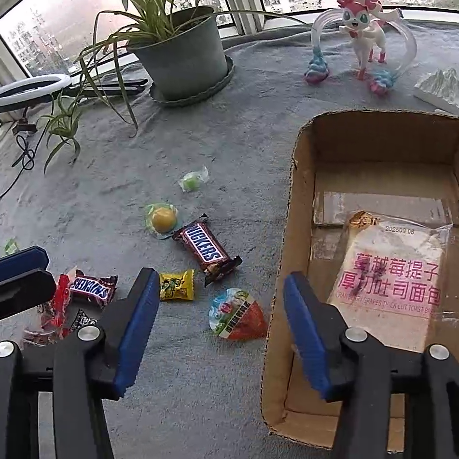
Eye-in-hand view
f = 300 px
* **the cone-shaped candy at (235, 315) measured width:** 44 millimeters
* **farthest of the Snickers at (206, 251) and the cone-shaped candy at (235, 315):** The Snickers
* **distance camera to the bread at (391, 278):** 173 millimeters
